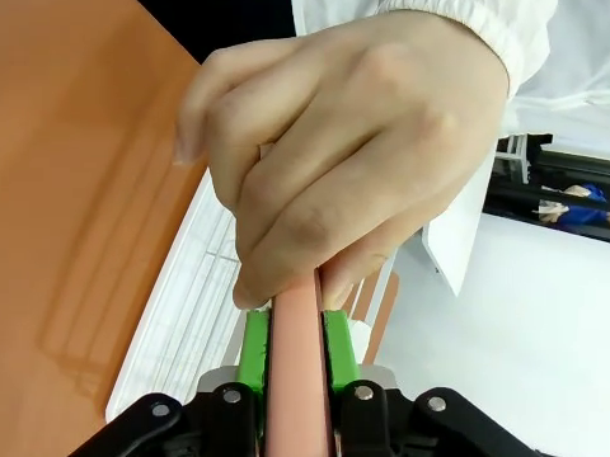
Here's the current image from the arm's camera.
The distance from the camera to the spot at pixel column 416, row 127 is 6.0 in.
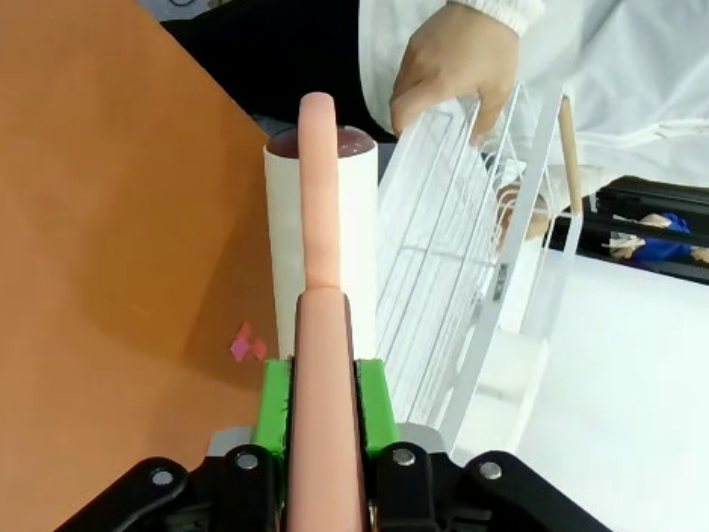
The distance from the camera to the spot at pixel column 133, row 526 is 3.2 in.
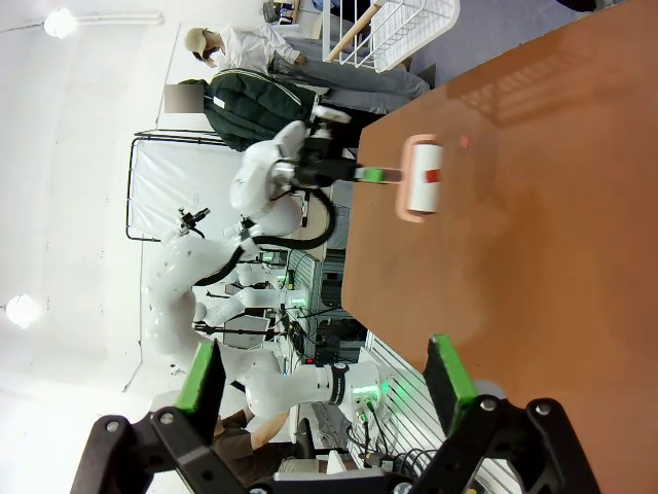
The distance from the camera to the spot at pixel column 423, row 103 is 34.5 in.
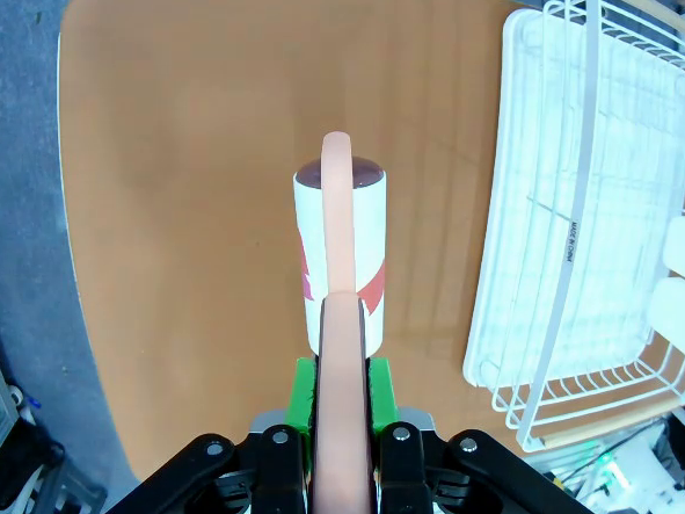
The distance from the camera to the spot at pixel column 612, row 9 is 13.3 in.
